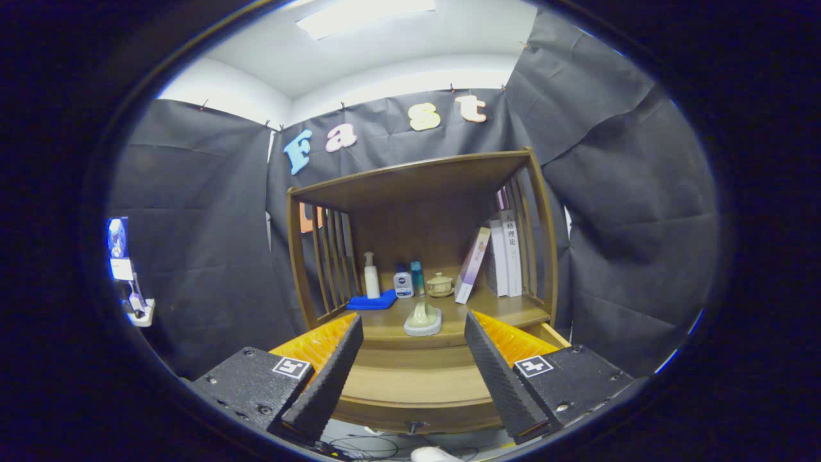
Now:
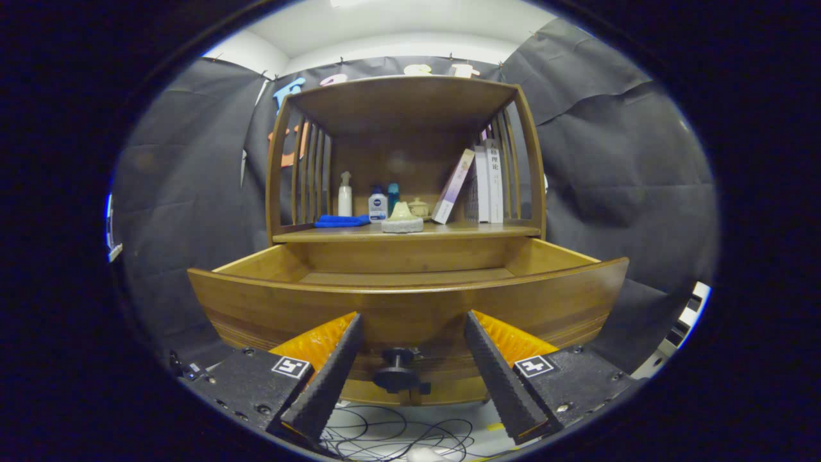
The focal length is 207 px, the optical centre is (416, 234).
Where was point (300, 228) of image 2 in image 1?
[333, 314]
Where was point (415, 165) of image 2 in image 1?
[435, 237]
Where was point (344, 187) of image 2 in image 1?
[368, 267]
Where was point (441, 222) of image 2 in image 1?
[462, 302]
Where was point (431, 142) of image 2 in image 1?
[448, 209]
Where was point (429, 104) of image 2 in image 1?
[437, 182]
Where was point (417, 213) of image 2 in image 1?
[439, 293]
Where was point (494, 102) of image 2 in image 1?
[506, 168]
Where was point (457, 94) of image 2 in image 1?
[466, 170]
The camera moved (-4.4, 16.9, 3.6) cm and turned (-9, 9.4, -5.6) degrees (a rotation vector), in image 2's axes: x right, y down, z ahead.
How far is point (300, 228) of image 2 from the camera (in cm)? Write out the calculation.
In image 1: (333, 314)
Lens distortion: too large to triangulate
Depth by eye ≈ 46.1 cm
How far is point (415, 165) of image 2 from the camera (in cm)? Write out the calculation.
In image 1: (435, 237)
Lens distortion: too large to triangulate
Depth by eye ≈ 67.1 cm
